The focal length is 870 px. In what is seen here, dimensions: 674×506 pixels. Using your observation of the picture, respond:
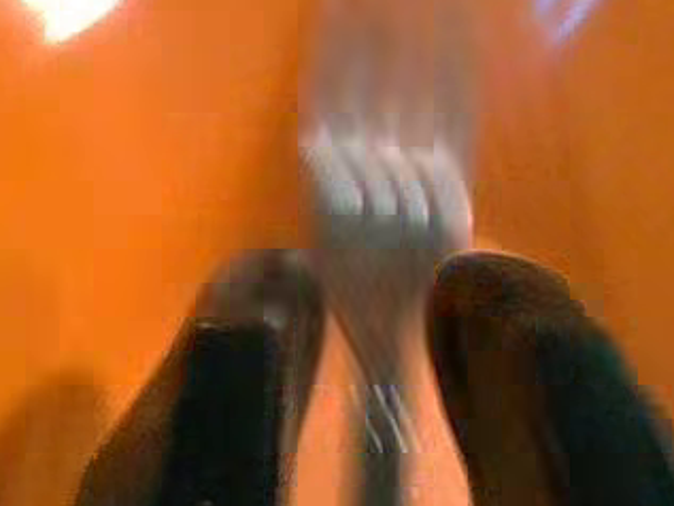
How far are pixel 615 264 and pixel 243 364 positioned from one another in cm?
10.5

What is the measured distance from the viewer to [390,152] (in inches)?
5.33

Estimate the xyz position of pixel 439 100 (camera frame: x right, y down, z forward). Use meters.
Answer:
(0.017, -0.025, 0.144)

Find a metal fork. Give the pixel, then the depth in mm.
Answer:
[385,192], 131 mm

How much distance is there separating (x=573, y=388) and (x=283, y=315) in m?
0.028

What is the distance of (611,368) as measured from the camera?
74mm

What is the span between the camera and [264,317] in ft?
0.267

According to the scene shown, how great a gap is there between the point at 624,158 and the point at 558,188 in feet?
0.044

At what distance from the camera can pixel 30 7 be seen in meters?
0.105

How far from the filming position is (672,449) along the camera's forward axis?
0.068 meters

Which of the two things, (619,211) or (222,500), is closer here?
(222,500)

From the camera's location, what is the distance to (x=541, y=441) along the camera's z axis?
6.8 cm

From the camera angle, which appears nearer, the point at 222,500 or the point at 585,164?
the point at 222,500

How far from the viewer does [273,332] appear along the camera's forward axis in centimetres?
7.9

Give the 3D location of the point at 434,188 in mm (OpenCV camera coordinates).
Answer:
(15, -10, 135)

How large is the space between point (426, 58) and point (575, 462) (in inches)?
3.62

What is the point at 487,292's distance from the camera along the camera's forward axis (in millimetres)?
91
